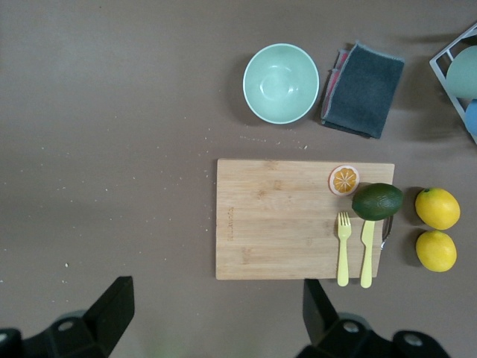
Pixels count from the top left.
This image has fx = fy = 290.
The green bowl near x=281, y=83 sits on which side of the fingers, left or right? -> Right
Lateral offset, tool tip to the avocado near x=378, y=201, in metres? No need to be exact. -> Right 0.25 metres
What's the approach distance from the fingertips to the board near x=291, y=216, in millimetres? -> 374 millimetres
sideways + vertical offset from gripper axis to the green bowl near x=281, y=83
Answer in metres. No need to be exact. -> Right 0.08 metres, up 0.18 metres
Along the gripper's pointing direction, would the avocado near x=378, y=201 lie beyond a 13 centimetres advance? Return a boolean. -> True
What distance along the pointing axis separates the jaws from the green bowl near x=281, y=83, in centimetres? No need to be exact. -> 35 centimetres
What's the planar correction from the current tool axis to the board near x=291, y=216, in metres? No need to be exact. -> Right 0.11 metres, down 0.05 metres
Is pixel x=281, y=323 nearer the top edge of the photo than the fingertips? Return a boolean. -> False
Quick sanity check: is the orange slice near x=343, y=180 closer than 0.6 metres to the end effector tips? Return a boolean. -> True
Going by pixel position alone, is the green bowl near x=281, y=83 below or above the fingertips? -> Above
